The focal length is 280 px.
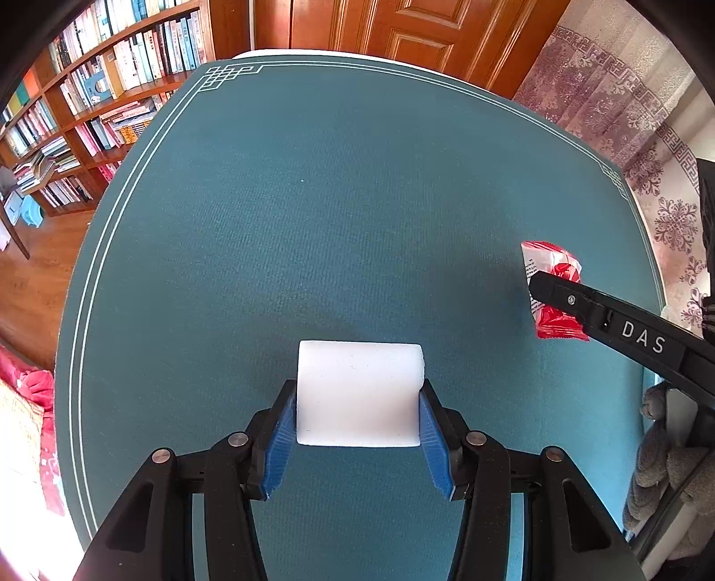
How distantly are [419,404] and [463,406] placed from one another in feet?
0.232

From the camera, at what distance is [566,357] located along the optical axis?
0.180m

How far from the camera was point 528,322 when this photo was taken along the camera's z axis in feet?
0.597

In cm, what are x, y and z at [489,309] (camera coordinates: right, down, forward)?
(9.2, -0.3, 17.9)

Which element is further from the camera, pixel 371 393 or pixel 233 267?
pixel 233 267

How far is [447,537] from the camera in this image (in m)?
0.134

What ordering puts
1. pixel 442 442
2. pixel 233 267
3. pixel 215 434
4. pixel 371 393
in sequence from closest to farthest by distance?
pixel 442 442 < pixel 371 393 < pixel 215 434 < pixel 233 267

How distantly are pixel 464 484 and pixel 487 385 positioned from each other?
11.7cm

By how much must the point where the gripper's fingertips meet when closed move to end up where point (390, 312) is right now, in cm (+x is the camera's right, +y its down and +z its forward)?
(1.9, -3.6, 3.8)

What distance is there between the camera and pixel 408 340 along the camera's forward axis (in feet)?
0.541

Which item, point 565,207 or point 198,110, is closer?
point 198,110

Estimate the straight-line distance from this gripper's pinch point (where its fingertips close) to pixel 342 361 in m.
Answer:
0.029

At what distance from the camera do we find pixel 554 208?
0.224m

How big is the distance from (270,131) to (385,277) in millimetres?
169

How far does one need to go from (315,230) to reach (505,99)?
1.225ft

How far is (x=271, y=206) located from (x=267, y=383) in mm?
119

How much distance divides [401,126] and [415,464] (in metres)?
0.279

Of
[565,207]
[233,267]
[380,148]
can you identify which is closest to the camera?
[233,267]

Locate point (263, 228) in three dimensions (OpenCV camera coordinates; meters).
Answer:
(-0.065, -0.057, 0.171)

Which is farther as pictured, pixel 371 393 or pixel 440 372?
pixel 440 372

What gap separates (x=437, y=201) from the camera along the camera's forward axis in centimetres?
19.7

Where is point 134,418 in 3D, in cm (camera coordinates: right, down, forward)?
(-14.7, 6.8, 12.5)

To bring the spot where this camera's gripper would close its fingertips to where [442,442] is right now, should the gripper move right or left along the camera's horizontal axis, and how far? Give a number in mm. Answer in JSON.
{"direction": "right", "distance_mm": 26}

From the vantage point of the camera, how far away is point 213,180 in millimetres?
176

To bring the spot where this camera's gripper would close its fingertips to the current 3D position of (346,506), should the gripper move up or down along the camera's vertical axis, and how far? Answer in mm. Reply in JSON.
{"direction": "down", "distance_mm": 79}

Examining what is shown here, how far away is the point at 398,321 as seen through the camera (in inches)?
6.59

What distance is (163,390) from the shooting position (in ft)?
0.442
